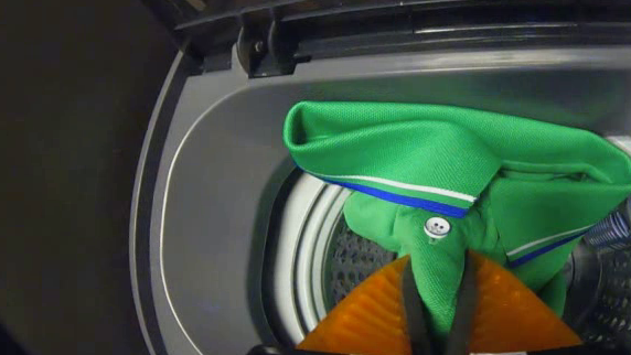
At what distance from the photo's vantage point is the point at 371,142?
0.520 feet

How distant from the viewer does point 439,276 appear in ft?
0.413

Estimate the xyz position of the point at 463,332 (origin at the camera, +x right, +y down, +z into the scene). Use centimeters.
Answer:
(3.8, 5.6, 9.2)

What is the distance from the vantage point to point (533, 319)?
0.294 ft

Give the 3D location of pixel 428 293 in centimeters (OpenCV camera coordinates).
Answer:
(3.7, 5.0, 12.0)

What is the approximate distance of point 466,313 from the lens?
10.1cm

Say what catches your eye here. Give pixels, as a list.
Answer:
- green polo shirt [441,153]

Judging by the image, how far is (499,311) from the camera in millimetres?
99

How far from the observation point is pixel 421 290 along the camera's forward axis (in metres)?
0.123

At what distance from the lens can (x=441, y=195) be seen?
14.5 centimetres

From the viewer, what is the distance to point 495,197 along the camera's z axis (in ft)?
0.474
